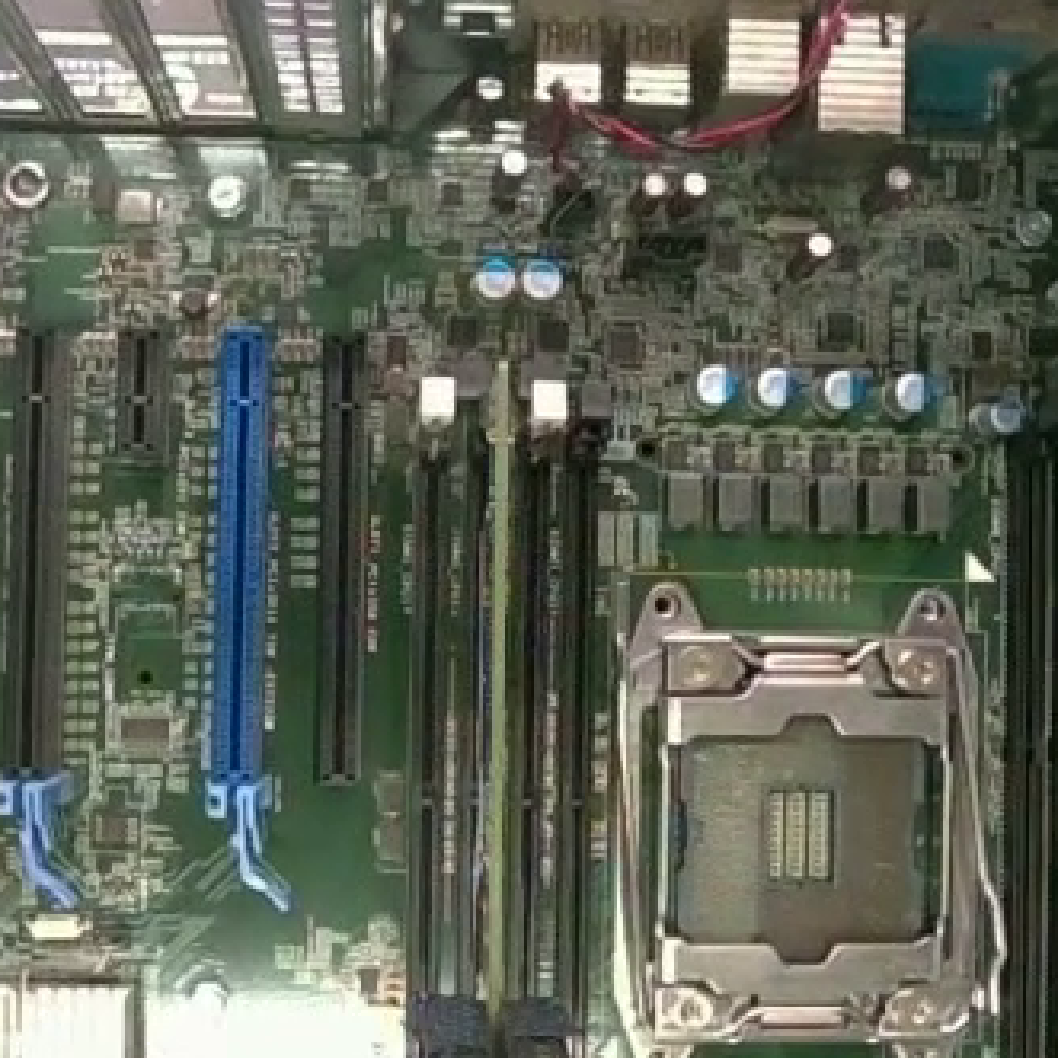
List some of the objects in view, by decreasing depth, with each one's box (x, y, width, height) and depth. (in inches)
- black PCIe slot: [505, 447, 51, 550], 10.3 in
- black PCIe slot: [406, 447, 45, 550], 10.3 in
- black PCIe slot: [444, 416, 48, 578], 10.2 in
- black PCIe slot: [553, 425, 48, 617], 10.2 in
- black PCIe slot: [316, 336, 55, 450], 10.2 in
- black RAM slot: [115, 329, 54, 134], 10.1 in
- black PCIe slot: [0, 329, 70, 445], 10.1 in
- blue PCIe slot: [205, 326, 86, 585], 9.8 in

